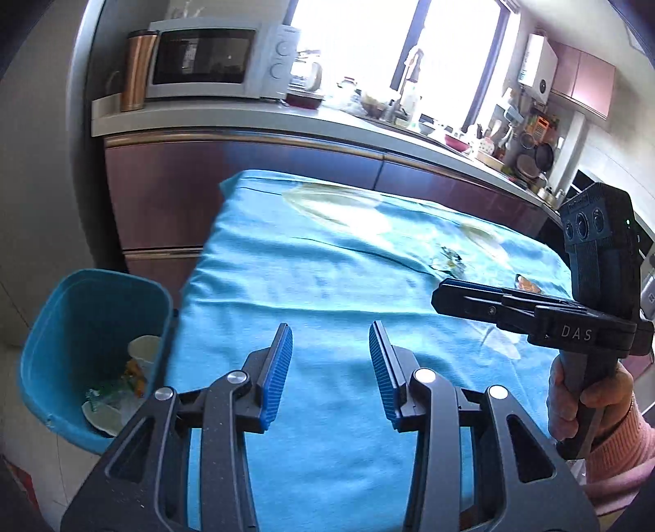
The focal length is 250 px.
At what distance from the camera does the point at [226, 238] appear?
23.6 cm.
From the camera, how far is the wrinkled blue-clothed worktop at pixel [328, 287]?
22.7 cm.
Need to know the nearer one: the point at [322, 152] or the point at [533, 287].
The point at [533, 287].
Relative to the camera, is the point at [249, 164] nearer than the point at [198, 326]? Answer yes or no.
No.
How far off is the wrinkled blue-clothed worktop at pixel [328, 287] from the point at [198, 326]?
11.7 cm.
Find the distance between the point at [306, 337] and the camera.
17.9 cm.
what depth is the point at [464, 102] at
130.0 cm.
